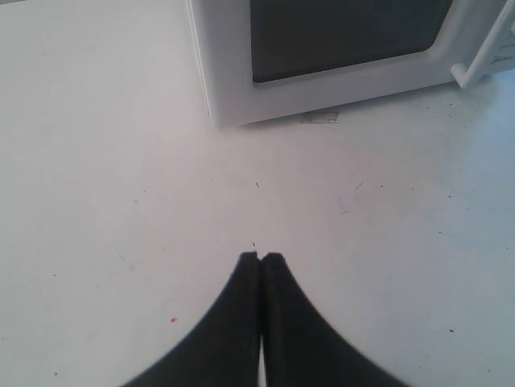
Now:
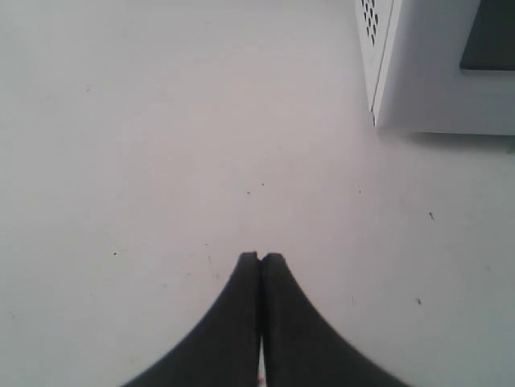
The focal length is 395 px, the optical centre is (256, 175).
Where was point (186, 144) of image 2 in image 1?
[75, 172]
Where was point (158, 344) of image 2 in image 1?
[106, 322]
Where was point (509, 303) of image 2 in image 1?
[299, 230]
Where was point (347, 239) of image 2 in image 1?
[207, 218]
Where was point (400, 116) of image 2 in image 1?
[226, 119]
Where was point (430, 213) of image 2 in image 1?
[255, 183]
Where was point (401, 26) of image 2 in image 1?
[206, 73]
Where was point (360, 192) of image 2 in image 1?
[211, 179]
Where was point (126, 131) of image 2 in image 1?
[20, 171]
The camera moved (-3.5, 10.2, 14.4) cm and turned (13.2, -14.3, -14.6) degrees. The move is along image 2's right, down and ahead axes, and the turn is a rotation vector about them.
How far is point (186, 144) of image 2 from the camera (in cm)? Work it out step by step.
Same point in image 1: (75, 172)
Lens distortion: small
With the camera's turn undone = (75, 172) rotated by (-13.2, 14.3, 14.6) degrees = (177, 229)
Disparity in y = 229 − 144 = 85 px
Pixels from centre = 229 − 175 = 54 px
Depth = (focal length × move down − pixels from centre × move ahead) / disparity = (395 × 10.2 − 54 × 14.4) / 85 = (4029 − 777.6) / 85 = 3251.4 / 85 = 38.3 cm
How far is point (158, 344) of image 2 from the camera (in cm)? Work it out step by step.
Same point in image 1: (106, 322)
Lens distortion: small
With the camera's turn undone = (106, 322) rotated by (-13.2, 14.3, 14.6) degrees = (157, 387)
Disparity in y = 387 − 344 = 43 px
Pixels from centre = 387 − 175 = 212 px
Depth = (focal length × move down − pixels from centre × move ahead) / disparity = (395 × 10.2 − 212 × 14.4) / 43 = (4029 − 3052.8) / 43 = 976.2 / 43 = 22.7 cm
